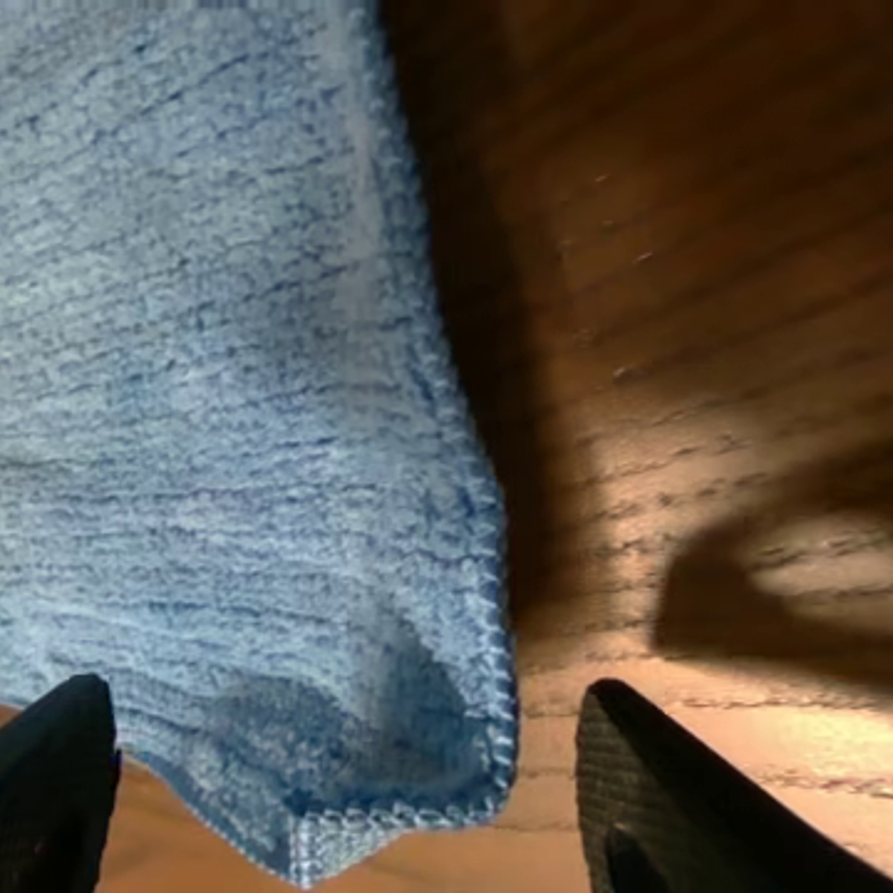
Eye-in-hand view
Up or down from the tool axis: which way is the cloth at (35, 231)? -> up
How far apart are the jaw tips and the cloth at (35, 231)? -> 99 mm
